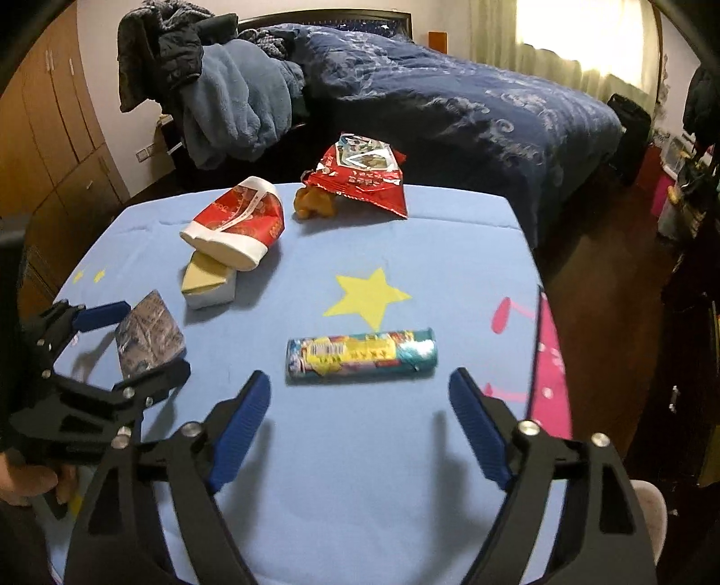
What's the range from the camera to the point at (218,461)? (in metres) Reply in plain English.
About 0.064 m from the camera.
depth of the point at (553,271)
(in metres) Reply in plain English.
I'd estimate 0.830 m.
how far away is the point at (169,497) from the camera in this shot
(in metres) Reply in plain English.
Its depth is about 0.097 m.
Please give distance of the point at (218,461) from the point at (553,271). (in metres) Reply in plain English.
About 1.080 m.
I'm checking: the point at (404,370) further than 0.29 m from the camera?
no
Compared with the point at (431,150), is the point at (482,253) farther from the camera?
no
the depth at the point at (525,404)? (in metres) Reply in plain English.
Its depth is about 0.122 m.
